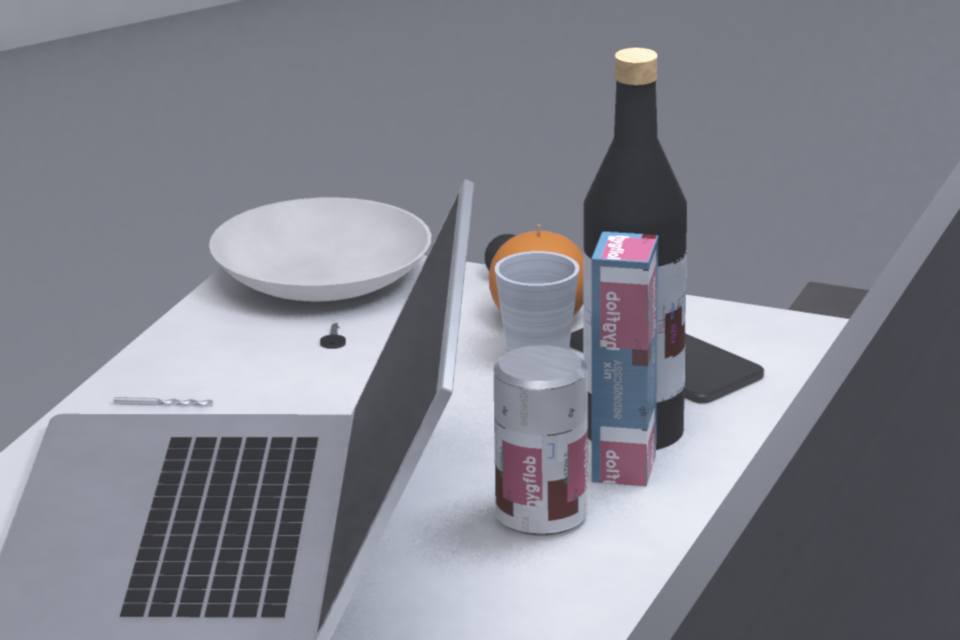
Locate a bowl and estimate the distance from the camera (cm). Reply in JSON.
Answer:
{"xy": [320, 247], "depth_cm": 258.1}

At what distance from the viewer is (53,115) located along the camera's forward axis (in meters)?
4.999

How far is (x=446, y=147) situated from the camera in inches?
190.50

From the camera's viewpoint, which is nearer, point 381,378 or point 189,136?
point 381,378

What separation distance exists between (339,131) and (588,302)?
2.736 metres

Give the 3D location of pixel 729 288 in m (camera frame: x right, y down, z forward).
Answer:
(0.360, -0.046, 4.318)

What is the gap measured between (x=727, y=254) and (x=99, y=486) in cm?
235.4

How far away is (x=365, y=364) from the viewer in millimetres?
2381

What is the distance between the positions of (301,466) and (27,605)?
26.2 cm

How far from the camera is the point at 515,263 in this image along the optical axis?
7.764 feet

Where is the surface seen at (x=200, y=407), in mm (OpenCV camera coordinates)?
(-217, 68, 2316)

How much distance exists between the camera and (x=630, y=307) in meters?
2.128

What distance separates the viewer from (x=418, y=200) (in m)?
4.638

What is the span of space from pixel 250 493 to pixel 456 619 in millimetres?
220

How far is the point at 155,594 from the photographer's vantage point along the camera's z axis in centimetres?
202.9

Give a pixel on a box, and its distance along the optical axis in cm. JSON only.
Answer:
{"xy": [624, 357], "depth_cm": 214.5}

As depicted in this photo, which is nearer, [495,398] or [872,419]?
[872,419]

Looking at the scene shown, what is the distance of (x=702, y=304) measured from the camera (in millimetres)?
2475

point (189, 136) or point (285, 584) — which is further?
point (189, 136)
